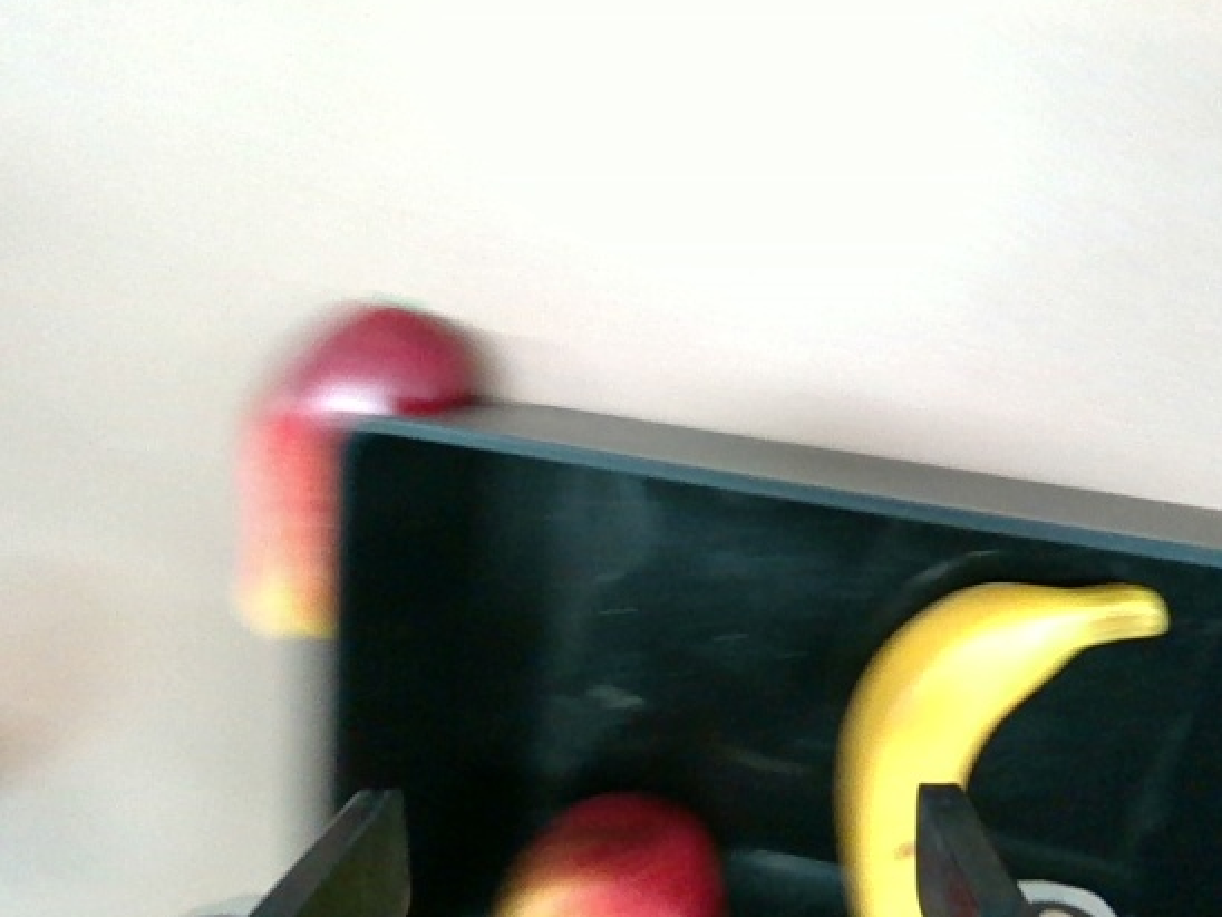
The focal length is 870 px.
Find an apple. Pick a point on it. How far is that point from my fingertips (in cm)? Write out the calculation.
Where the fingertips would meet: pixel (666, 805), depth: about 16.4 cm
Apple: pixel (607, 915), depth: about 28.2 cm
Ahead = object depth - fingertip depth = 28.2 - 16.4 = 11.8 cm
Right of the fingertips: about -2.7 cm
Down from the fingertips: about 8.1 cm
Total distance = sqrt(ahead^2 + right^2 + down^2) = sqrt(11.8^2 + (-2.7)^2 + 8.1^2) = 14.6 cm
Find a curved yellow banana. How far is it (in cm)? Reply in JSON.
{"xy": [964, 663], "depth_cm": 27.9}
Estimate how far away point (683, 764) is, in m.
0.34
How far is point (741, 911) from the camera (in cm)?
34.7
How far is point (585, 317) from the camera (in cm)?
30.2
